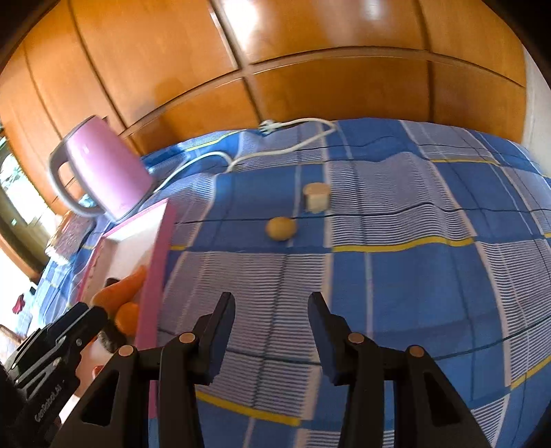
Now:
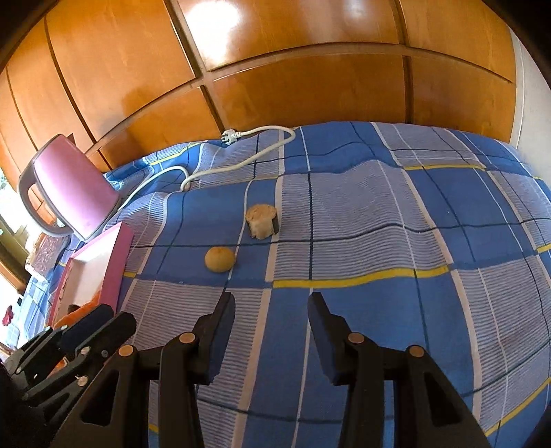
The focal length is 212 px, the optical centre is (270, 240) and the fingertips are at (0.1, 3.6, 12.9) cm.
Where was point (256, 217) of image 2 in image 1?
[313, 193]
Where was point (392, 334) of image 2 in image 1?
[435, 287]
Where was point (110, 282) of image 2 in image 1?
[157, 255]
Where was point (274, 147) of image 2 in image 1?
[318, 137]
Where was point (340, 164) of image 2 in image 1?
[377, 154]
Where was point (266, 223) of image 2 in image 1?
[322, 198]
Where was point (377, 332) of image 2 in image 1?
[423, 284]
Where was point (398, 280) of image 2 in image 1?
[436, 246]
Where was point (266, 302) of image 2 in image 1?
[329, 264]
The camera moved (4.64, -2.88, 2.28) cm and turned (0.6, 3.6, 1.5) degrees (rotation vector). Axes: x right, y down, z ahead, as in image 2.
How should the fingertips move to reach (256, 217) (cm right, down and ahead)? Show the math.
Match in image 1: (313, 193)
Lens distortion: small
With the camera's turn undone = (313, 193) rotated by (-0.6, -3.6, -1.5) degrees = (298, 195)
Disparity in x = 298 − 256 = 42 px
Pixels from centre = 298 − 270 = 28 px
Depth = (focal length × move right − pixels from centre × move ahead) ÷ disparity = (212 × 4.64 − 28 × 2.28) ÷ 42 = (983.68 − 63.84) ÷ 42 = 919.84 ÷ 42 = 21.9 cm
Right of the camera = (x − centre x) × depth ÷ focal length = (256 − 270) × 21.9 ÷ 212 = -1.4 cm
Down from the camera = (y − centre y) × depth ÷ focal length = (217 − 240) × 21.9 ÷ 212 = -2.4 cm
From the fingertips = (right, down, depth) − fingertips = (-1.4, -2.4, 21.9) − (0.1, 3.6, 12.9) = (-1.5, -6.0, 9.0) cm
Is that point where the fingertips would close? no
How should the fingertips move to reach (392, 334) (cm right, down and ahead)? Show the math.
Match in image 1: (435, 287)
Lens distortion: too large to triangulate
Depth by eye ≈ 12.5 cm
Right of the camera ≈ 8.8 cm
Down from the camera ≈ 6.8 cm
From the fingertips = (right, down, depth) − fingertips = (8.8, 6.8, 12.5) − (0.1, 3.6, 12.9) = (8.7, 3.2, -0.4) cm
Is that point where the fingertips would close? no
